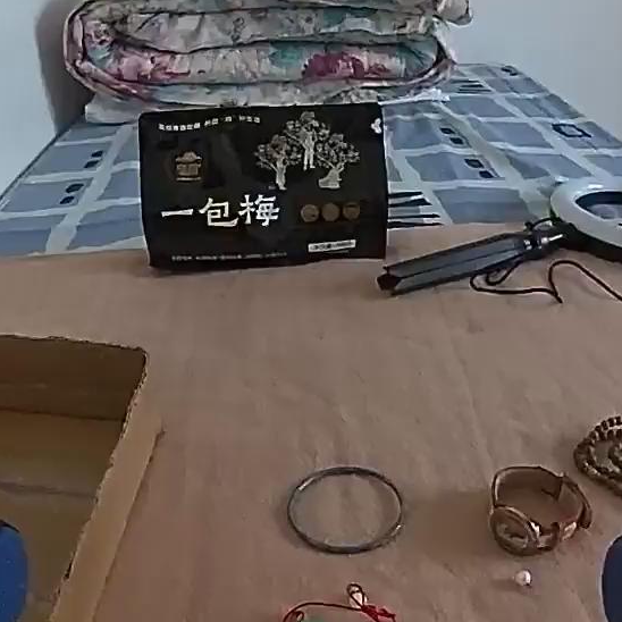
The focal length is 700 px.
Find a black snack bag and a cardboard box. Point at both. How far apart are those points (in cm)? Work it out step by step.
Black snack bag: pixel (238, 185), depth ≈ 64.9 cm
Cardboard box: pixel (36, 436), depth ≈ 45.8 cm
Gap in the image plane ≈ 24.4 cm
Depth gap = 64.9 - 45.8 = 19.1 cm
Total distance = √(gap in the image plane² + depth gap²) = √(24.4² + 19.1²) = 31.0 cm
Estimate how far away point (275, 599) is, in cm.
35.2
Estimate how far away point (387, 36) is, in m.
1.20
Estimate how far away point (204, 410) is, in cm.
49.3
